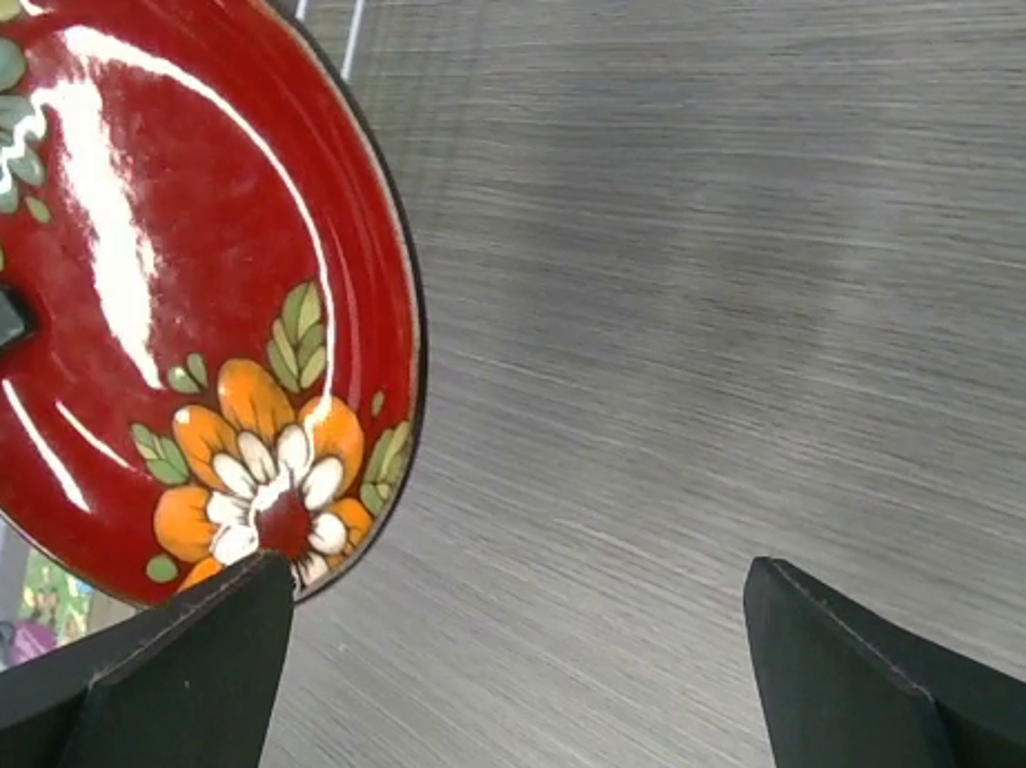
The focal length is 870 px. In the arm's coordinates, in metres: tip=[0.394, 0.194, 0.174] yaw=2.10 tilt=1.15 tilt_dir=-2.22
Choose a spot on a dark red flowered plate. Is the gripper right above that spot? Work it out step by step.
Dark red flowered plate: pixel (105, 132)
Going straight down, the gripper lands at: (853, 578)
Gap right in the image ≈ -0.085 m
Gap up in the image ≈ 0.095 m
Image right, in the arm's axes = (cos(yaw), sin(yaw)) = (cos(2.10), sin(2.10)) = (-0.505, 0.863)
Image up, in the arm's axes = (-sin(yaw), cos(yaw)) = (-0.863, -0.505)
Move = gap right × image right + gap up × image up = -0.085 × (-0.505, 0.863) + 0.095 × (-0.863, -0.505) = (-0.039, -0.121) m
New position = tip + move = (0.394, 0.194) + (-0.039, -0.121) = (0.355, 0.073) m
Distance to move = √((-0.039)² + (-0.121)²) = 0.127 m
Lined up (within 0.02 m)? 0.127 ≥ 0.02, so no
